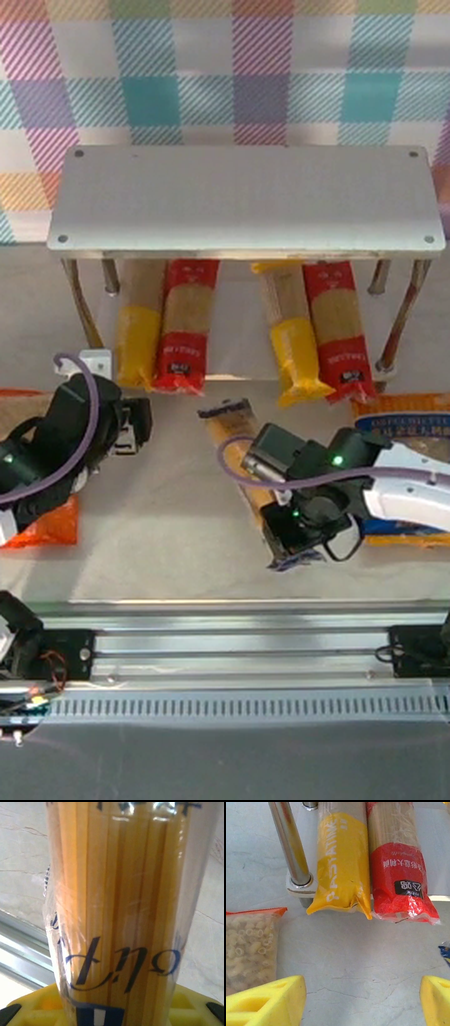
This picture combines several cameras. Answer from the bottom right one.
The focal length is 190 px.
[INFO] measured fingertip distance to the steel shelf leg at (289,846): 16 cm
[INFO] shift to point the fingers at the red pack at (398,870): 4 cm right, 2 cm up
[INFO] end-effector offset to the yellow pack at (340,870): 2 cm left, 2 cm up, 14 cm forward
[INFO] end effector to the red pack at (398,870) axial: 17 cm
[INFO] fingers to the orange bag at (241,943) forward along the gripper's axis: 13 cm
